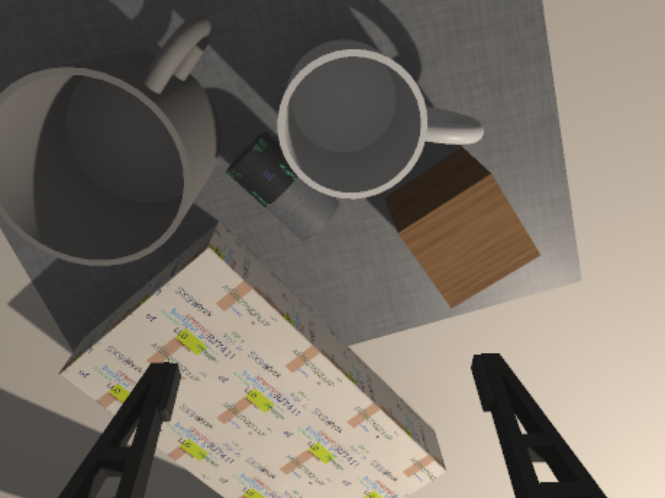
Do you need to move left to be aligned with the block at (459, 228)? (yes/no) no
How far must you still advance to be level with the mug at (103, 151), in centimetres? about 19.3 centimetres
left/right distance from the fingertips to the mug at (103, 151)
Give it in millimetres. left by 130 millimetres
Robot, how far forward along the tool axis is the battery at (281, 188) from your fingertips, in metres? about 0.162 metres
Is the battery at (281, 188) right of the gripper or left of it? left
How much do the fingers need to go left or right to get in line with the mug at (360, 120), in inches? right by 0.9 inches
